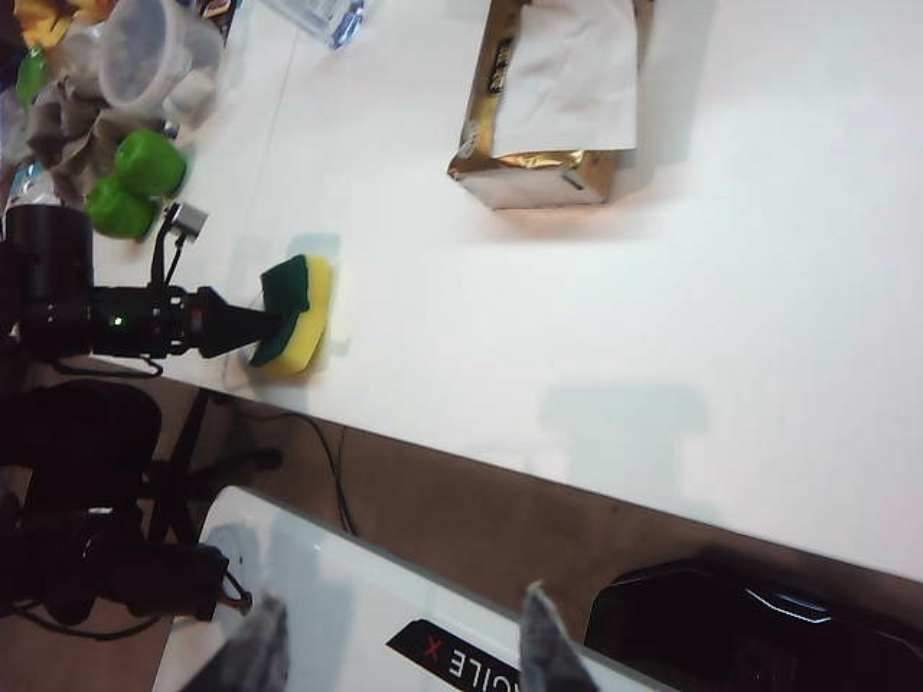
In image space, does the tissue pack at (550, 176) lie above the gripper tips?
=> yes
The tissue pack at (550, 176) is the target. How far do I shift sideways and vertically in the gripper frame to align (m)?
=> 0.050 right / 0.039 down
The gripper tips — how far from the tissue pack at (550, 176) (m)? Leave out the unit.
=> 0.335
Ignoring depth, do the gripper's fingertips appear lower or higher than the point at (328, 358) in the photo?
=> lower
